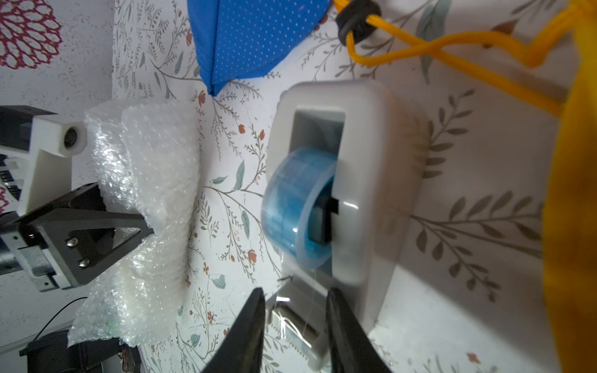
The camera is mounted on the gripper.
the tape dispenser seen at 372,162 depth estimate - 2.6 in
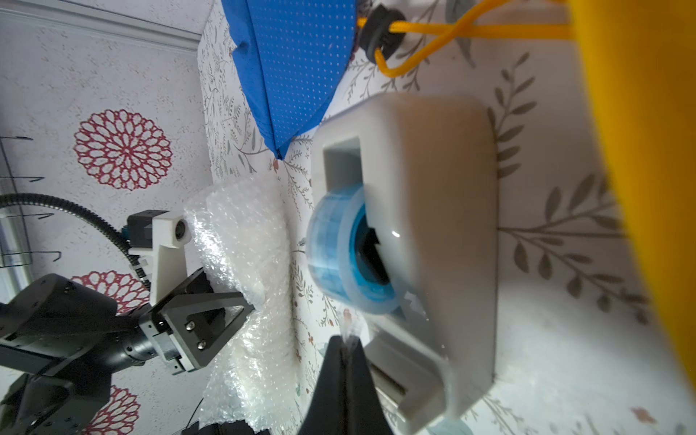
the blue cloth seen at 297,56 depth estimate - 6.1 in
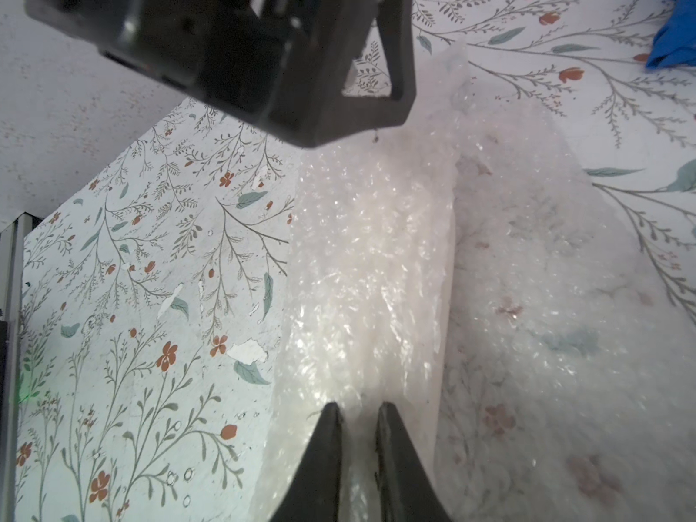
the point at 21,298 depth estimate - 13.7 in
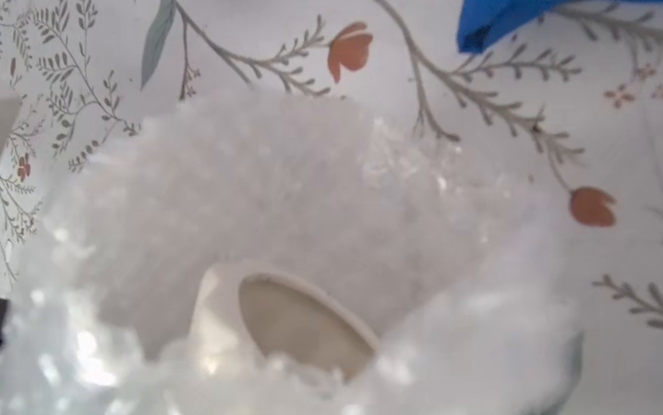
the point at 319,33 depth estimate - 6.6 in
